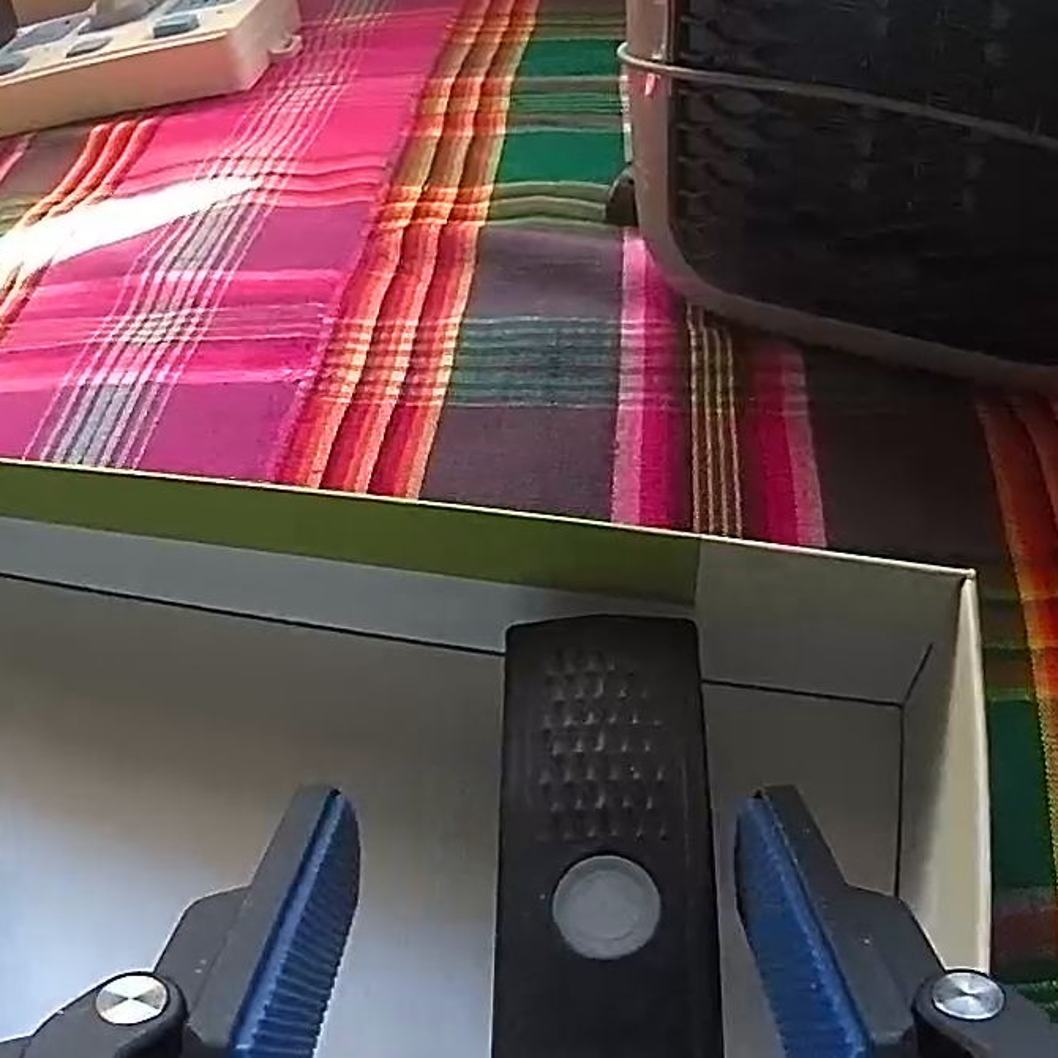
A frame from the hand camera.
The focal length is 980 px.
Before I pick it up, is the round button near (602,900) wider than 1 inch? no
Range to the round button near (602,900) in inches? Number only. 4.4
